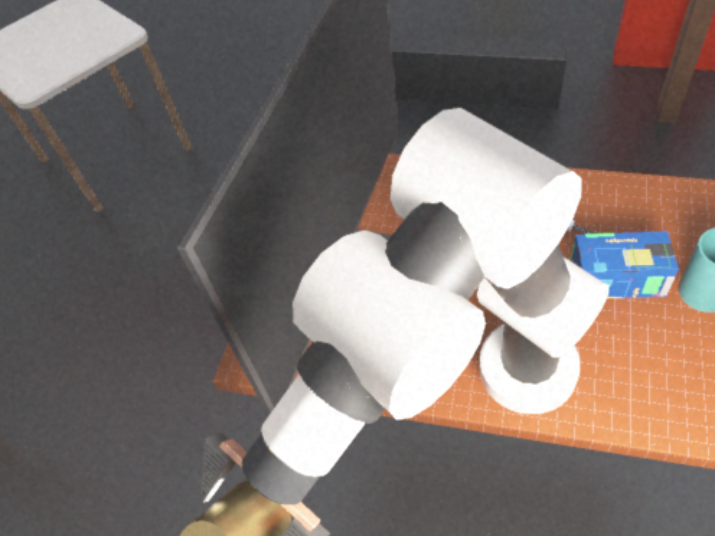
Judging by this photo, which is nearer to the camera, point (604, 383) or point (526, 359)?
point (526, 359)

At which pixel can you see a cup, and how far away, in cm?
(231, 535), 51.5 cm

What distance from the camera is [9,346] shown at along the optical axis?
1.97 metres

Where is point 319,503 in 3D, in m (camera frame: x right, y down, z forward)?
(-0.092, 0.568, 1.569)

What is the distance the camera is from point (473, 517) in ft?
4.93

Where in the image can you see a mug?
[712,280]

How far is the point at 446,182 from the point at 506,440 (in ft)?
4.11

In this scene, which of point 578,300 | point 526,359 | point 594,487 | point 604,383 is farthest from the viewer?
point 594,487

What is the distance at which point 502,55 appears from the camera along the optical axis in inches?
87.12

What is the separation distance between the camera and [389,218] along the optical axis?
3.729ft

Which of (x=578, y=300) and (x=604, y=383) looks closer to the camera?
(x=578, y=300)

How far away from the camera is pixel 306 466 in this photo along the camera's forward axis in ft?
1.68

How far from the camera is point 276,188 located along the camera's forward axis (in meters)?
0.71

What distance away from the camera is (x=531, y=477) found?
60.71 inches

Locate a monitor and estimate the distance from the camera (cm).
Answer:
(299,177), 76.5 cm

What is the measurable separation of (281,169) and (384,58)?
36.5cm

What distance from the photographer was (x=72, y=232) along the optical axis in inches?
87.76

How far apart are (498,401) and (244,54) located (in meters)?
2.22

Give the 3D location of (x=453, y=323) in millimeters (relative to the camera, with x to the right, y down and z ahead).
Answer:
(69, 40, 466)

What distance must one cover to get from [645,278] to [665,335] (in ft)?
0.28

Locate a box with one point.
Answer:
(627, 262)
